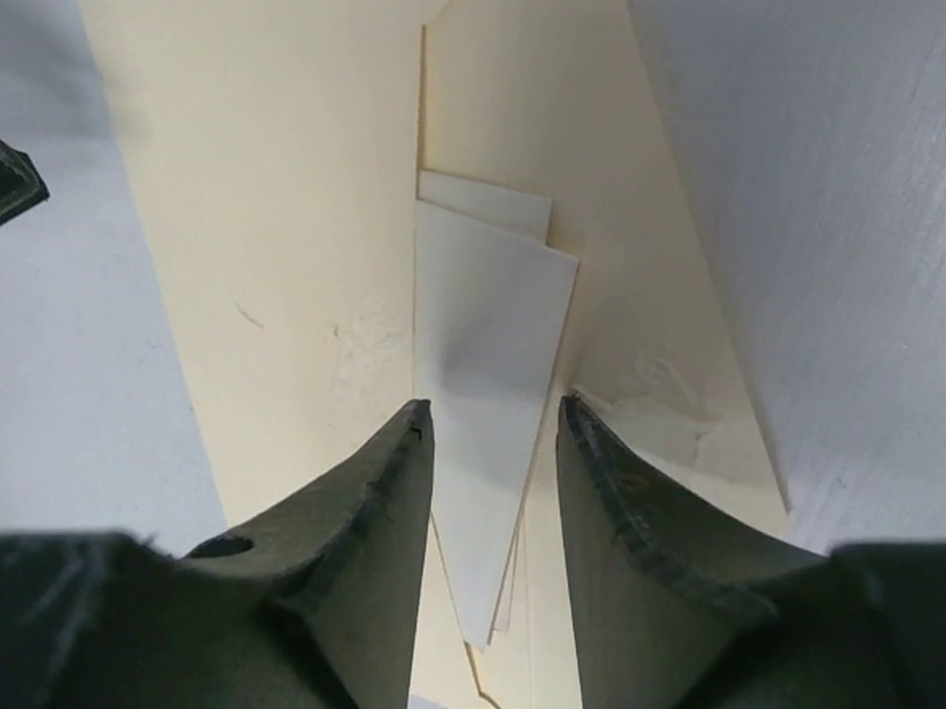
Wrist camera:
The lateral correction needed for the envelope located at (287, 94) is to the left.
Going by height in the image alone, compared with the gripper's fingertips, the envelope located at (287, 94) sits higher.
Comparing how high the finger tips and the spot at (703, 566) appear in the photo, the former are higher.
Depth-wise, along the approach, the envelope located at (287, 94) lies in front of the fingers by 5.2 centimeters.
